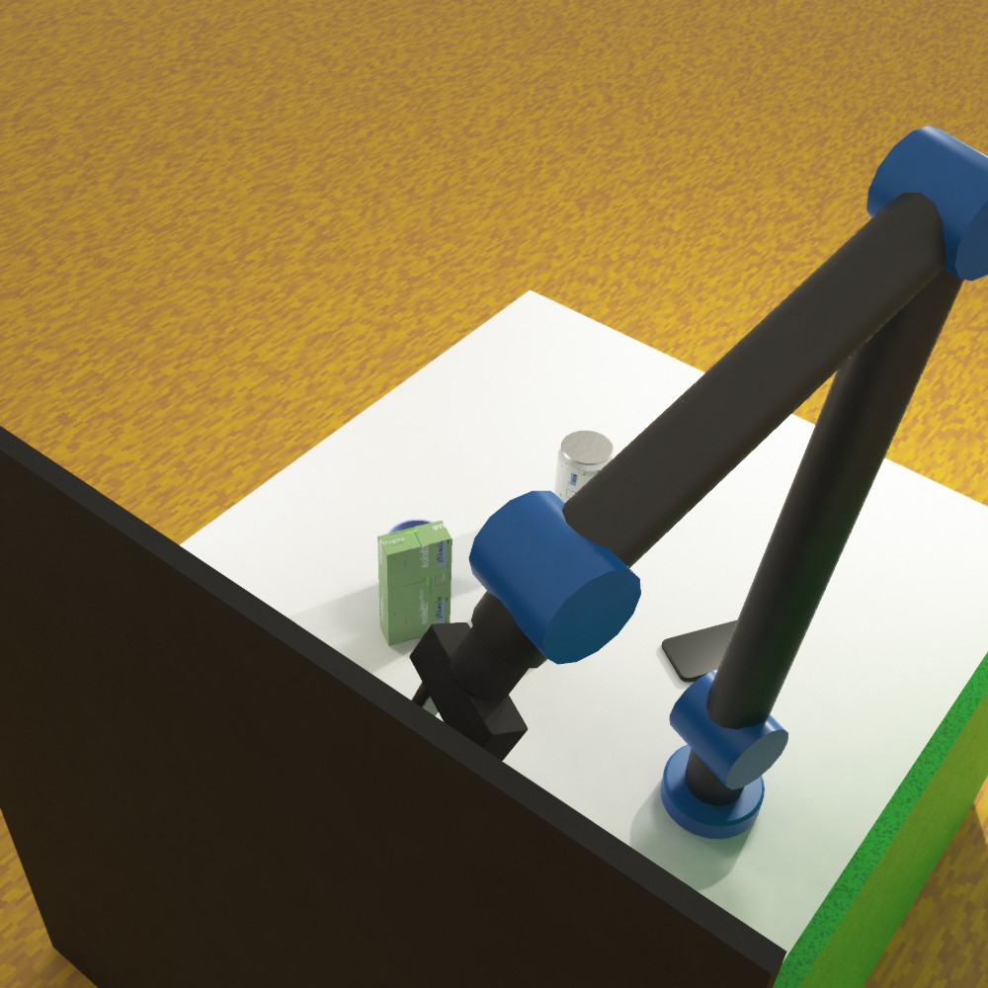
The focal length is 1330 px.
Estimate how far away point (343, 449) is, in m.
2.058
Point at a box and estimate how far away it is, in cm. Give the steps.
Pixel: (414, 581)
Opposite edges: (378, 583), (450, 581)
Span in the image = √((450 - 378)² + (583 - 581)²) = 72 px
True span ≈ 9.5 cm
Depth = focal length × true span / span in the image = 1330 × 9.5 / 72 = 175.5 cm
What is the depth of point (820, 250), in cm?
371.3
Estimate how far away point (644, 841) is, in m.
1.573
